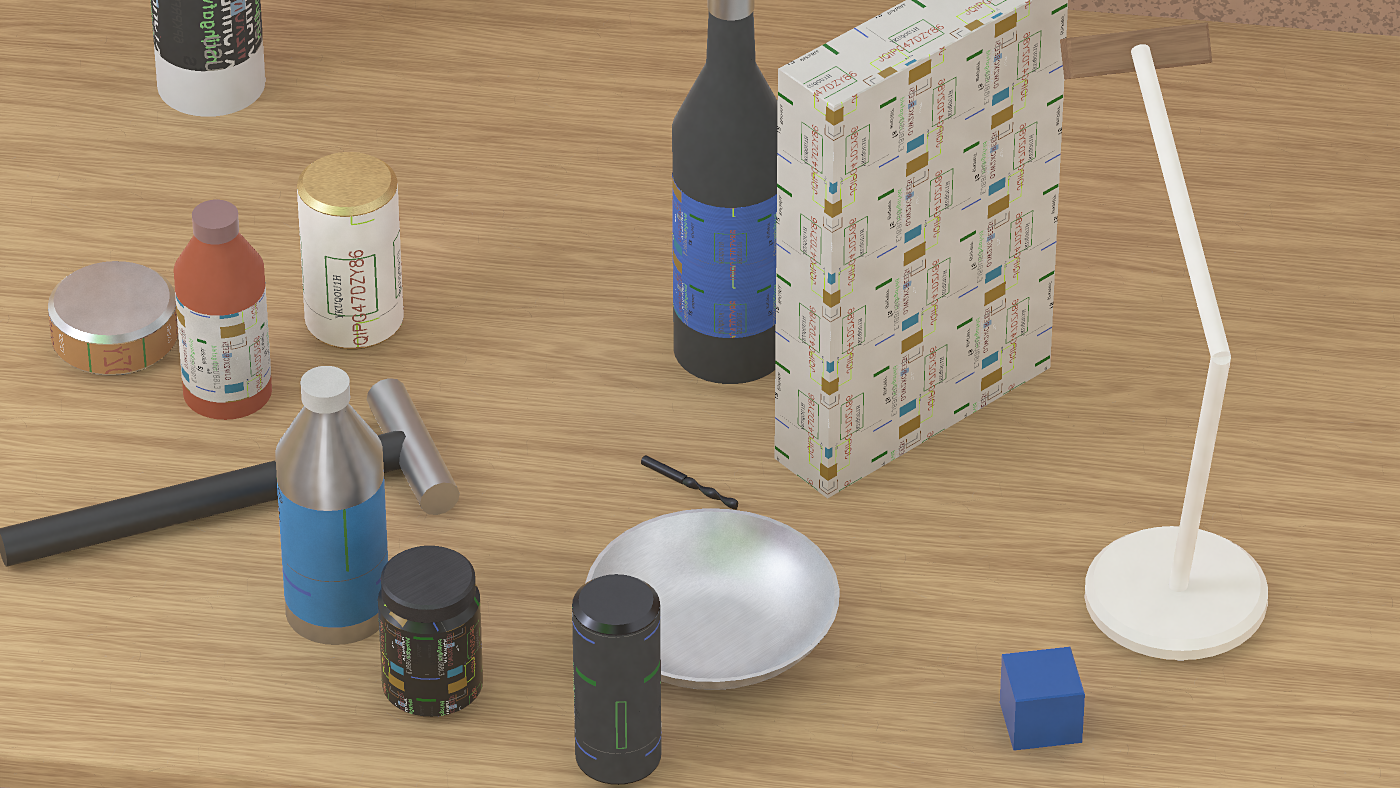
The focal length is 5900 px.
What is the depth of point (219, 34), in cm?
407.7
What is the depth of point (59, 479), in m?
3.833
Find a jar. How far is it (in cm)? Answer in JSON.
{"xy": [430, 631], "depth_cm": 361.0}
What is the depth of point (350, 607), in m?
3.695
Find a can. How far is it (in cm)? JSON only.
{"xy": [350, 250], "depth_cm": 387.0}
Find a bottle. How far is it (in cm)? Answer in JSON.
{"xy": [726, 208], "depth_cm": 380.6}
